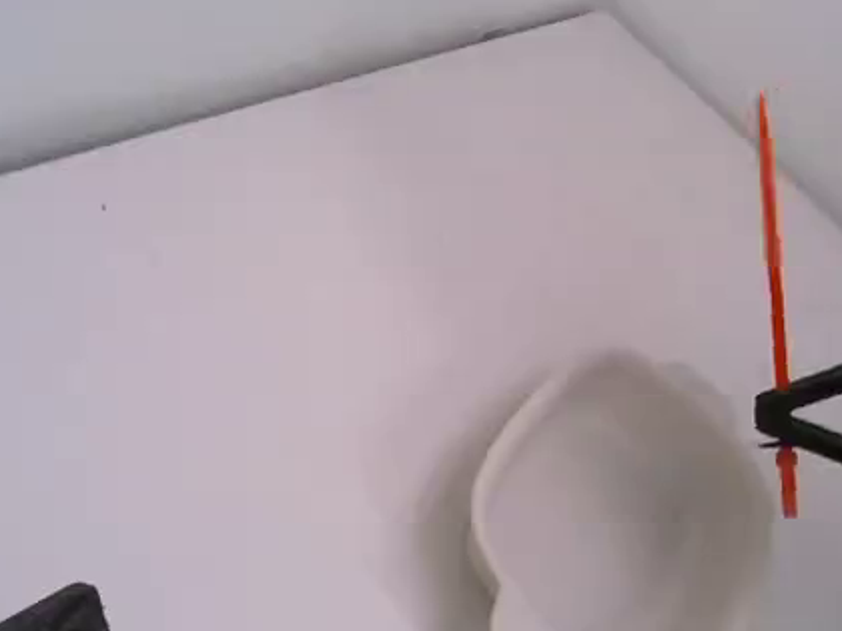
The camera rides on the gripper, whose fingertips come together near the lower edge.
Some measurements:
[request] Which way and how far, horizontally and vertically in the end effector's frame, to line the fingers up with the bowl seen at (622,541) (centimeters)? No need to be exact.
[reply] right by 7, down by 21
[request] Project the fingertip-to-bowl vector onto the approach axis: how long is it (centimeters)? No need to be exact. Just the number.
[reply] 26
